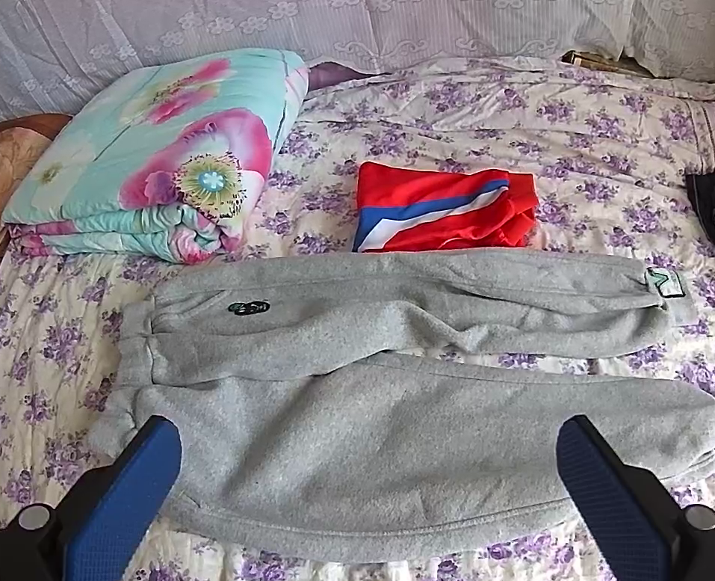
From where the camera is, is the point at (494, 368) the more distant one compared to the point at (83, 252)?
=> no
How far back from the lens is the point at (661, 464)? (in inches) A rough figure will do.
=> The depth is 13 inches.
If you measured straight from the point at (83, 252) to the point at (352, 171) with a ruler, what would you get? (in inches) A rough figure will do.
=> It comes to 17 inches.
